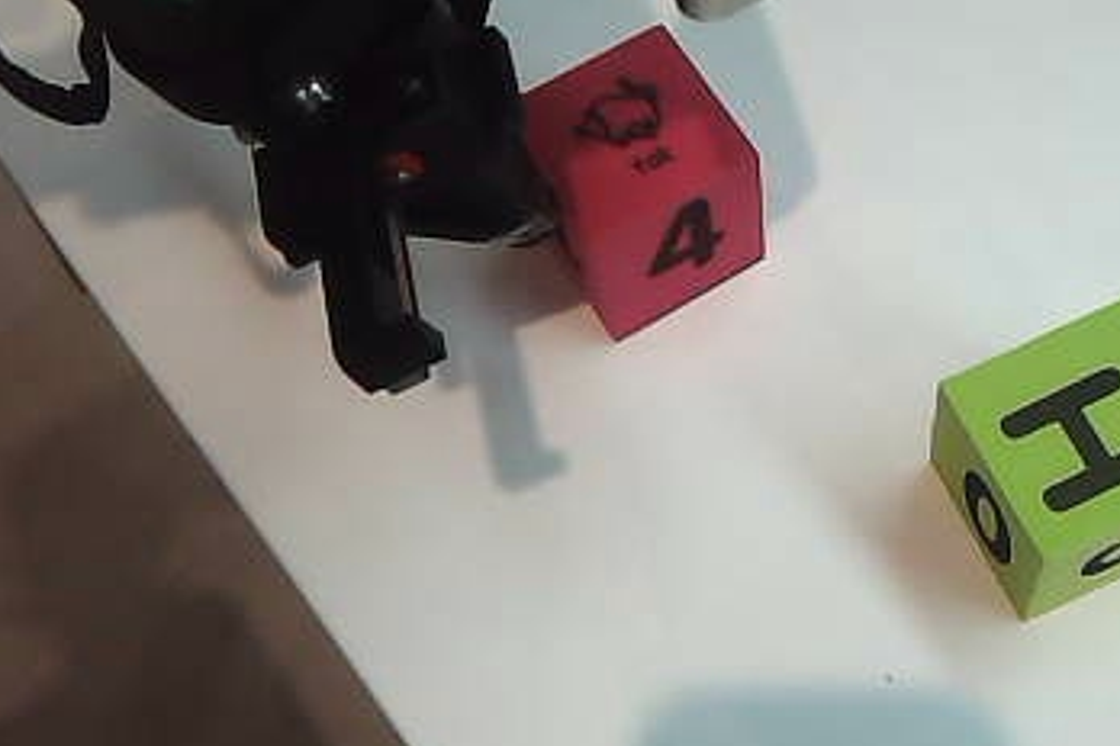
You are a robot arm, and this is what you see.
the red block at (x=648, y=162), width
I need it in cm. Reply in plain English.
The red block at (x=648, y=162) has a width of 5.0 centimetres.

